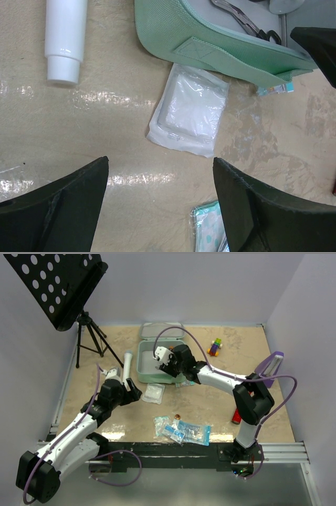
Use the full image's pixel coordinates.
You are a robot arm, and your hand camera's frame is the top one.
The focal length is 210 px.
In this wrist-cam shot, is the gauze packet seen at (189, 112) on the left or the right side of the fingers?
right
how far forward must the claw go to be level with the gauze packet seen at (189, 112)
9.6 cm
